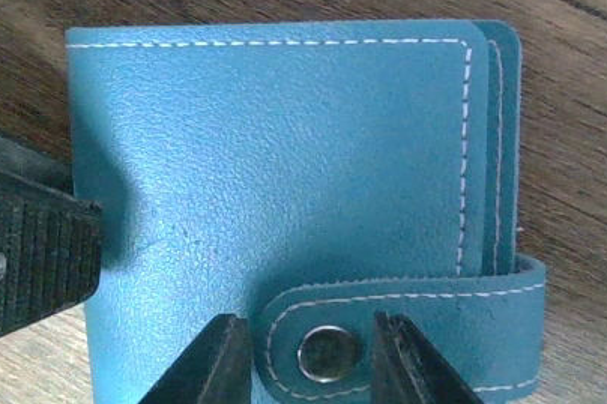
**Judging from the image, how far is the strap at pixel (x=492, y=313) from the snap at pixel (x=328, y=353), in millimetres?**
27 millimetres

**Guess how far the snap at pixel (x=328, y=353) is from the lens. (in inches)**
3.7 inches

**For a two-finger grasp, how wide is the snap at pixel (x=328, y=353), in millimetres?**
10 millimetres

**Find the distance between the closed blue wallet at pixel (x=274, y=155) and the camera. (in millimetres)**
95 millimetres

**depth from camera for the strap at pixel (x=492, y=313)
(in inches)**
3.7 inches

